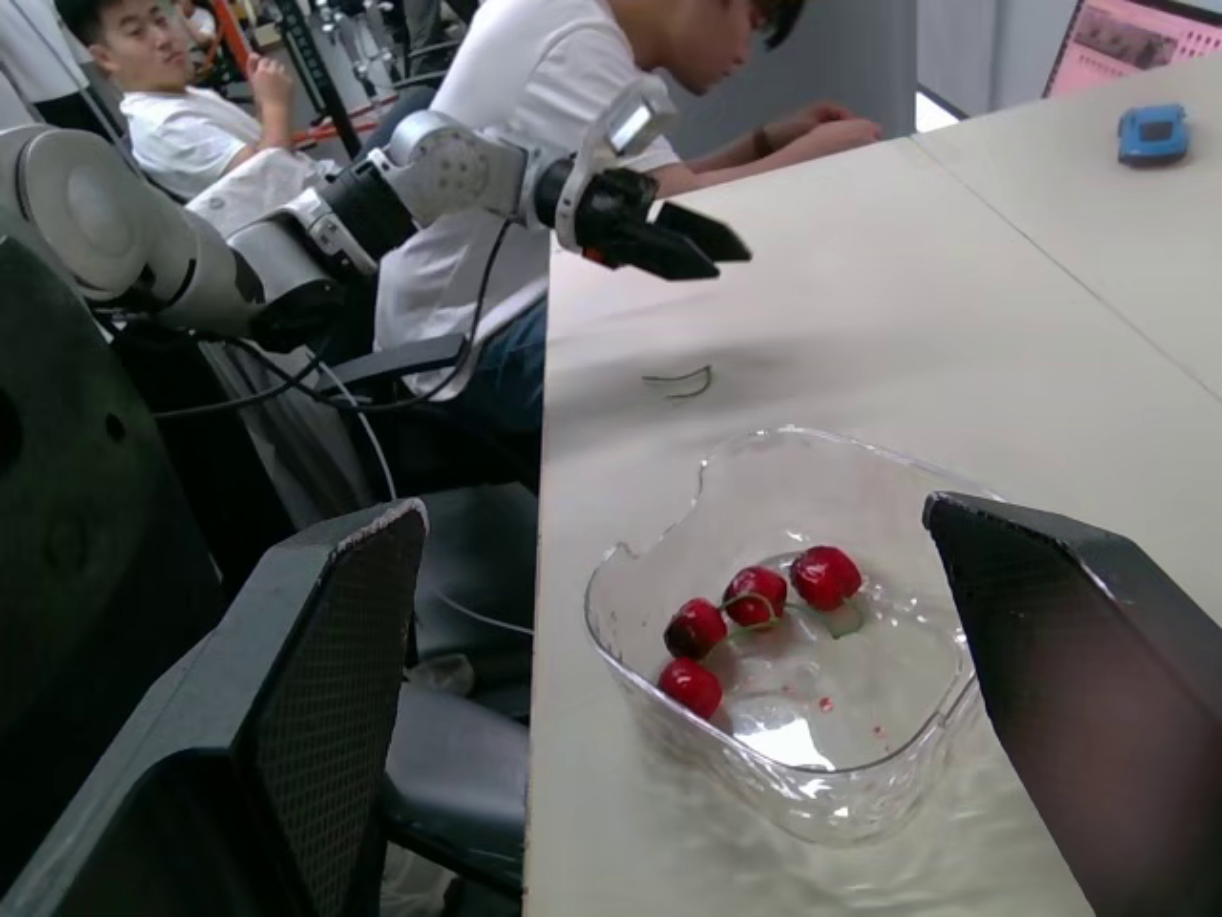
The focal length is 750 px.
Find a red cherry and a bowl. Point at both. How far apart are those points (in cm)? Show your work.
Red cherry: pixel (684, 682), depth: about 33.3 cm
Bowl: pixel (833, 734), depth: about 31.2 cm
Gap across the image: about 6.3 cm
Depth gap = 33.3 - 31.2 = 2.1 cm
Total distance = sqrt(gap across the image^2 + depth gap^2) = sqrt(6.3^2 + 2.1^2) = 6.6 cm
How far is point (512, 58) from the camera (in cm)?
85.4
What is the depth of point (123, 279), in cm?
34.8
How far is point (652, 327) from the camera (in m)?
0.591
